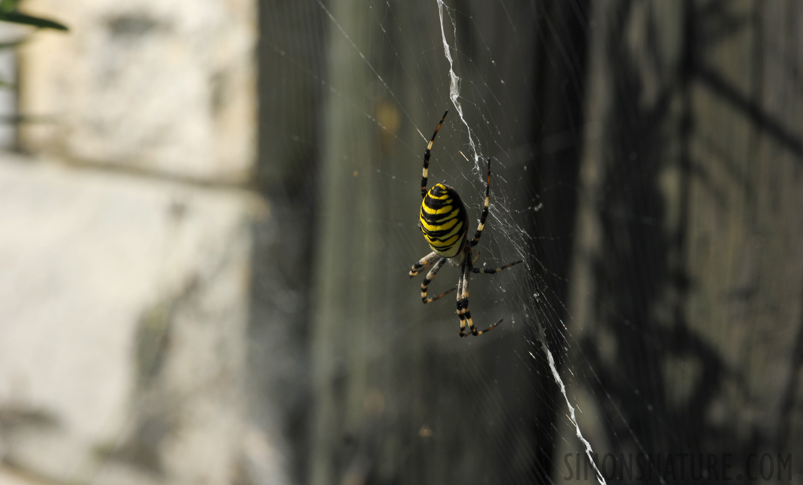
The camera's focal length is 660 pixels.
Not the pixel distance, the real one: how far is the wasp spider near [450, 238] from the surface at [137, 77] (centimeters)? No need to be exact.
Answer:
Around 10 centimeters
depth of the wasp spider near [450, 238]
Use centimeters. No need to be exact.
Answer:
Around 12 centimeters
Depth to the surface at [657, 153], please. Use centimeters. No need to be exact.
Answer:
Around 10 centimeters
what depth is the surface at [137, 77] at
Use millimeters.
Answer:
Around 168 millimeters
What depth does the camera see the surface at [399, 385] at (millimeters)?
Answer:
Around 140 millimeters
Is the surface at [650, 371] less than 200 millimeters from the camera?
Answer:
Yep
